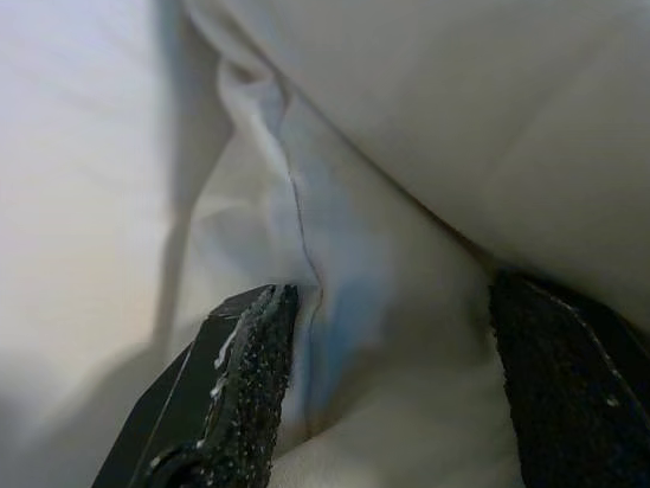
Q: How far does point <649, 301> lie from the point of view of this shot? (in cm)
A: 7 centimeters
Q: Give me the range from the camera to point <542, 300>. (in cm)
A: 8 centimeters
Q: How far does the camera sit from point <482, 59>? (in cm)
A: 7 centimeters
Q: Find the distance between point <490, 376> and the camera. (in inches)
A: 4 inches
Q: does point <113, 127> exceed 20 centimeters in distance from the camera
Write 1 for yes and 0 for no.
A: 0
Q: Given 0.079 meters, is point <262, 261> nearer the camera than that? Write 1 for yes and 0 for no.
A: 0
